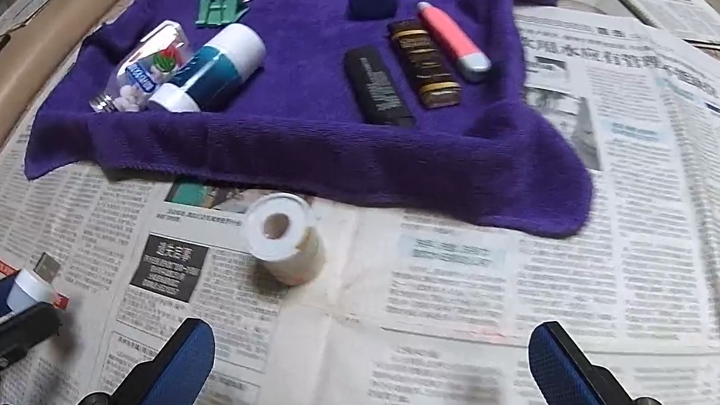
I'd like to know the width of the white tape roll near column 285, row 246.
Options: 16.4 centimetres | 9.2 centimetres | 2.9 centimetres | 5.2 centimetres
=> 2.9 centimetres
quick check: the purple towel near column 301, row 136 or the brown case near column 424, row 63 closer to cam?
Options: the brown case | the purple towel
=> the purple towel
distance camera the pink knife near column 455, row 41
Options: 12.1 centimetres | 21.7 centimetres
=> 21.7 centimetres
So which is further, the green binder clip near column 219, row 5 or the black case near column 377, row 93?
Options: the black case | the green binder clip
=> the green binder clip
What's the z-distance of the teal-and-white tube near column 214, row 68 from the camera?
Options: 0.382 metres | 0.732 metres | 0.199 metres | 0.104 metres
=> 0.199 metres
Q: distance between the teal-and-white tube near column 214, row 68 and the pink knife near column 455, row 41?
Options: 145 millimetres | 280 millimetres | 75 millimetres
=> 145 millimetres
